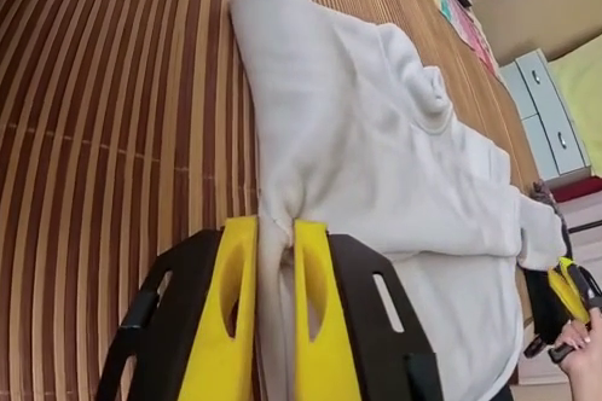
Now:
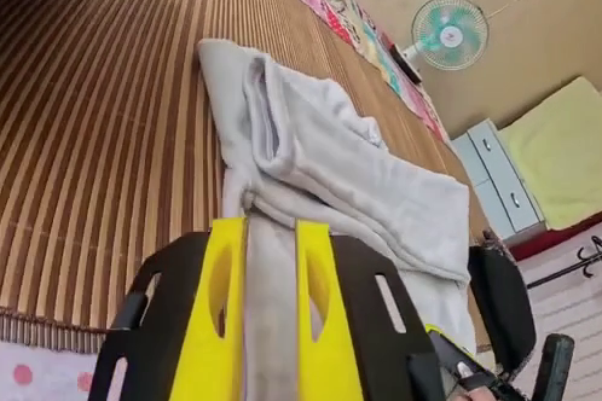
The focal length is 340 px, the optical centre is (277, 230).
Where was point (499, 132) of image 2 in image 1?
[550, 64]
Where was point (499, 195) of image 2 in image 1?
[546, 133]
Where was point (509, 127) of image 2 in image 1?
[561, 59]
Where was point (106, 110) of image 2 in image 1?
[82, 138]
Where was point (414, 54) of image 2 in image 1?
out of view
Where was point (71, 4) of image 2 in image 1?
out of view
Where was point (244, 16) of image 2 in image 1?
out of view
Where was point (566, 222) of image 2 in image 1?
out of view
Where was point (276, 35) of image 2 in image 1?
out of view
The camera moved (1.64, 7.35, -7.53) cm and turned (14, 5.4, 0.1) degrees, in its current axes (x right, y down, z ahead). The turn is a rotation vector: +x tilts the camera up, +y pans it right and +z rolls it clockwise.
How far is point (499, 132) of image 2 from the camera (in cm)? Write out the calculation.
Same point in image 1: (550, 64)
Lens distortion: too large to triangulate
Depth ≈ 234.5 cm
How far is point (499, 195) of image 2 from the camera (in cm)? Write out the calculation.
Same point in image 1: (546, 133)
Lens distortion: too large to triangulate
Depth ≈ 215.6 cm
